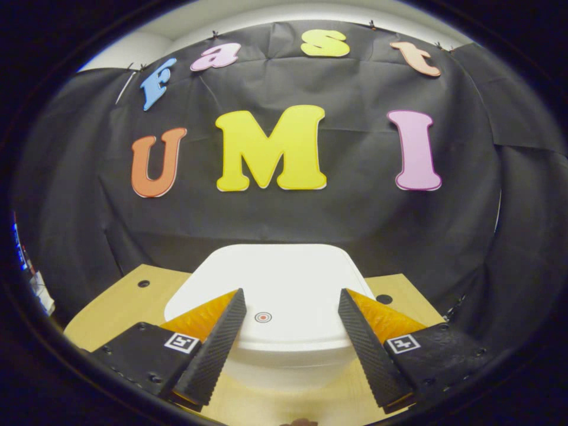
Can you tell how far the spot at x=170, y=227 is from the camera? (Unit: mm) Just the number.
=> 626
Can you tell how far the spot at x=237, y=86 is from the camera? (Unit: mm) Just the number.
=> 503
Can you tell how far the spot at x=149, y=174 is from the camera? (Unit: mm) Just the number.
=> 598
